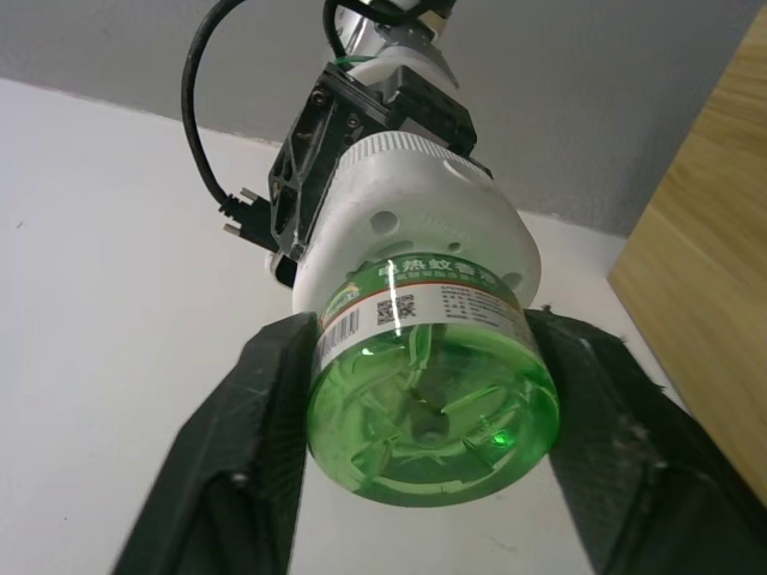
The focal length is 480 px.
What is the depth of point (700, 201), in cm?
45.2
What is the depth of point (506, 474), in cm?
8.3
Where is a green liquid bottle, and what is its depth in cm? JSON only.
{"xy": [435, 406], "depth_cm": 7.7}
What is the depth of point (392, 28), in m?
0.224
